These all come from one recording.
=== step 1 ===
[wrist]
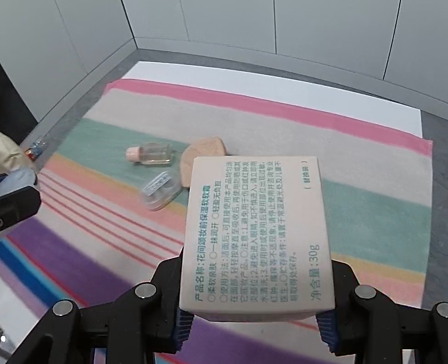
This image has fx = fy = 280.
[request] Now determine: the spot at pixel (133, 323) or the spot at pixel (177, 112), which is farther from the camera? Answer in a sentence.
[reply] Between the spot at pixel (133, 323) and the spot at pixel (177, 112), the one lying at greater depth is the spot at pixel (177, 112).
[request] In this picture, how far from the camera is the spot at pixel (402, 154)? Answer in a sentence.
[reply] The distance between the lens and the spot at pixel (402, 154) is 314 mm.
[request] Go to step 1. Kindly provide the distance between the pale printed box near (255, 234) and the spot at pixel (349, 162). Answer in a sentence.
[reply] The pale printed box near (255, 234) and the spot at pixel (349, 162) sit about 285 mm from each other.
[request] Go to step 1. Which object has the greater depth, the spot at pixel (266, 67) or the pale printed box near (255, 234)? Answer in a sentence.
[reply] From the camera's viewpoint, the farther of the spot at pixel (266, 67) and the pale printed box near (255, 234) is the spot at pixel (266, 67).
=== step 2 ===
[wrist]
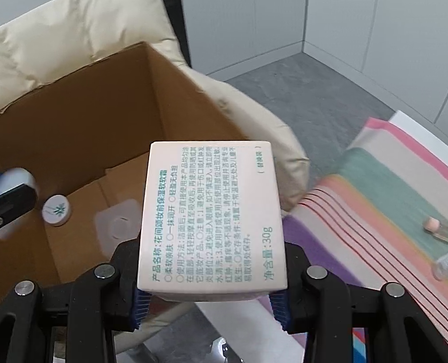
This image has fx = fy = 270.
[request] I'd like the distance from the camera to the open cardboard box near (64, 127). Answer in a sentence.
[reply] From where the picture was taken, the open cardboard box near (64, 127) is about 349 mm away.
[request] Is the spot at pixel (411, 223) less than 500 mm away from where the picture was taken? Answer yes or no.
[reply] yes
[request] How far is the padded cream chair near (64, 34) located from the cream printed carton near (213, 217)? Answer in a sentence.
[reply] Measured point to point, the padded cream chair near (64, 34) and the cream printed carton near (213, 217) are 544 mm apart.
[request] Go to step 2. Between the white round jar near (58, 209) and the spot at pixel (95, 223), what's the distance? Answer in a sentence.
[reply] The straight-line distance between the white round jar near (58, 209) and the spot at pixel (95, 223) is 90 mm.
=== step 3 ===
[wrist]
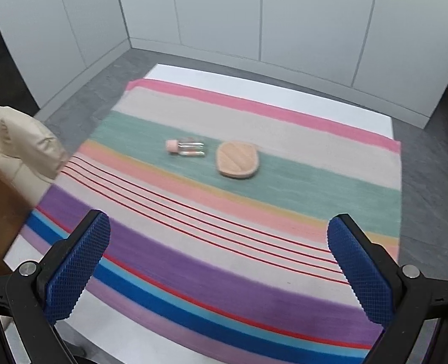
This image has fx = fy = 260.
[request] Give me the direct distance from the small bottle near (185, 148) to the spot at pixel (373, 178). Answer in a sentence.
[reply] A string stretched from the small bottle near (185, 148) to the spot at pixel (373, 178) would measure 306 mm.
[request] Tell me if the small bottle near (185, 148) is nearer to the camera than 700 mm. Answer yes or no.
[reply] yes
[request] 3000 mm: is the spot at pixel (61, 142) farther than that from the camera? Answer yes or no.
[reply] no
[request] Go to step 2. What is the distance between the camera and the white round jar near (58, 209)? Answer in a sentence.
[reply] From the lens, the white round jar near (58, 209) is about 402 mm away.
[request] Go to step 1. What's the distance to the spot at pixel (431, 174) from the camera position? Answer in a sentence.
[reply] The distance from the camera to the spot at pixel (431, 174) is 288 mm.
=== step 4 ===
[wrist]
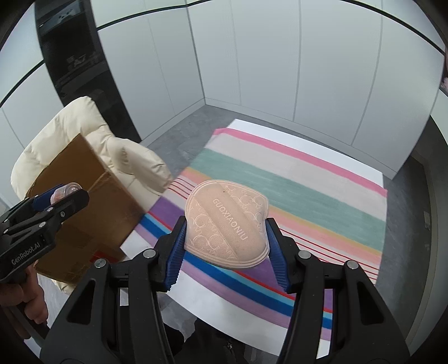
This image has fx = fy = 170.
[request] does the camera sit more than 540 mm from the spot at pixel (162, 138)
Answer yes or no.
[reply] yes
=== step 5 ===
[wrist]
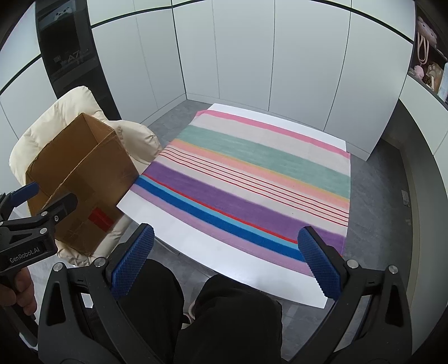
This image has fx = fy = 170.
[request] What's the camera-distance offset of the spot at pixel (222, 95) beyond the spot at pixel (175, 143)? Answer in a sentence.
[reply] The additional distance from the camera to the spot at pixel (222, 95), beyond the spot at pixel (175, 143), is 894 mm.
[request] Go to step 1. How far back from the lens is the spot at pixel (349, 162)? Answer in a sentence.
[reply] The photo places the spot at pixel (349, 162) at a depth of 321 mm.
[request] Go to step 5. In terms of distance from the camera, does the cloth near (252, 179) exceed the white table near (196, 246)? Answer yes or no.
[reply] yes
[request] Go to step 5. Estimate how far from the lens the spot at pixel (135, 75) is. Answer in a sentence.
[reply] The camera sees the spot at pixel (135, 75) at a depth of 1042 mm.
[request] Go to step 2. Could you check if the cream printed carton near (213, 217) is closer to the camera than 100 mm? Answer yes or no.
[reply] yes
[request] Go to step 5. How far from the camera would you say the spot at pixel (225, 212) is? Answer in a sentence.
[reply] By my estimate, the spot at pixel (225, 212) is 372 mm from the camera.
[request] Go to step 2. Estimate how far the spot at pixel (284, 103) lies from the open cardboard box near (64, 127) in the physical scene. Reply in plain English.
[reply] Straight-line distance, the open cardboard box near (64, 127) to the spot at pixel (284, 103): 1045 mm.
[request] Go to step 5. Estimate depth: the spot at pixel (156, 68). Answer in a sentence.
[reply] Along the camera's viewing axis, the spot at pixel (156, 68) is 1175 mm out.
